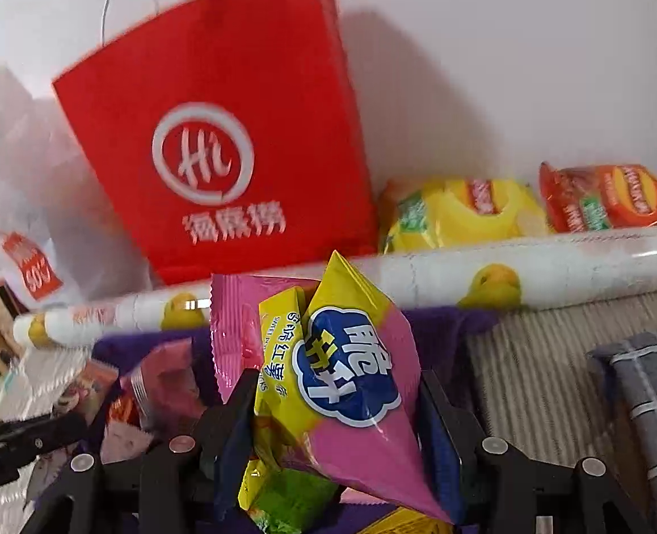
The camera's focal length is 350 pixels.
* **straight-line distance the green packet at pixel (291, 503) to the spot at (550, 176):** 383 mm
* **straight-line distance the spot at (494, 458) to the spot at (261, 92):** 229 mm
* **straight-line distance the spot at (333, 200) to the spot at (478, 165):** 203 mm
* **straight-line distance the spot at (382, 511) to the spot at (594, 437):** 156 mm
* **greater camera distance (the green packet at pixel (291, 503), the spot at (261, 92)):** the spot at (261, 92)
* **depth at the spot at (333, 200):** 263 mm
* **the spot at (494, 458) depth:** 66 mm
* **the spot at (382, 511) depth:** 167 mm
